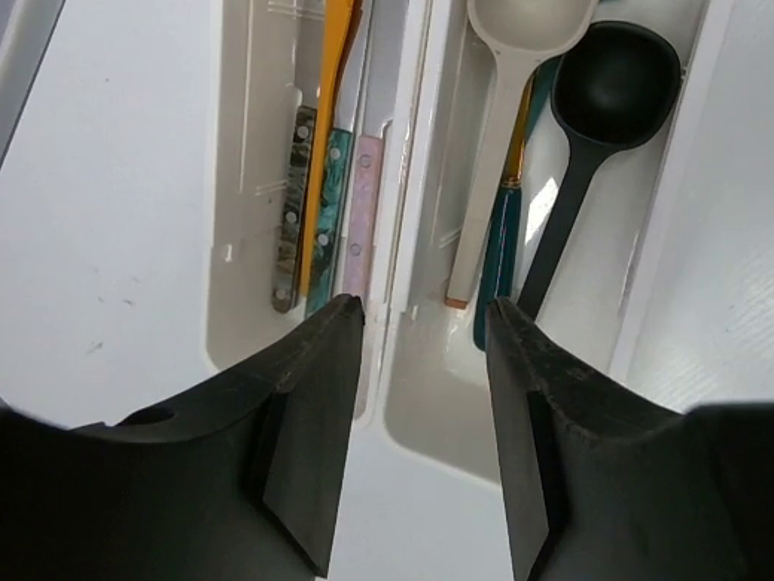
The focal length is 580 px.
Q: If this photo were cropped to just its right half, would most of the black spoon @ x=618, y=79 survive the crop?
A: yes
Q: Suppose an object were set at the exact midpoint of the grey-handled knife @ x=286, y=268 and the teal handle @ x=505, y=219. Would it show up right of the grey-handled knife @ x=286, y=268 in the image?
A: yes
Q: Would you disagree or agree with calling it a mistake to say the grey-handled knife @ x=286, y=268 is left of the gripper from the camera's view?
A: disagree
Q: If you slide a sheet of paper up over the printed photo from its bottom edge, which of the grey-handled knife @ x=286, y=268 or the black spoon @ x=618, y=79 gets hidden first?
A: the grey-handled knife
